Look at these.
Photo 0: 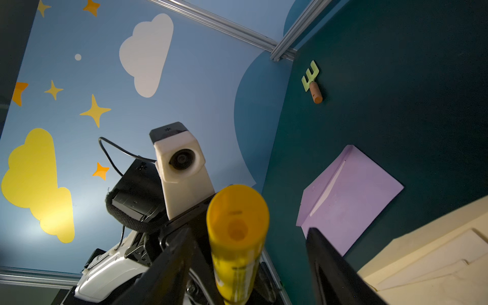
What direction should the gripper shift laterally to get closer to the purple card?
Right
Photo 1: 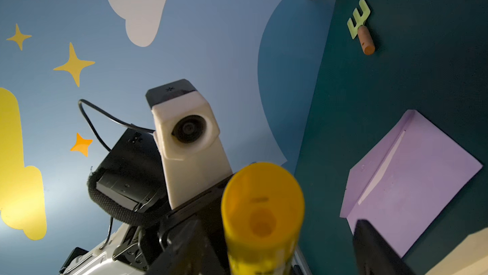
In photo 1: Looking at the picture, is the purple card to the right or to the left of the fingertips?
Right
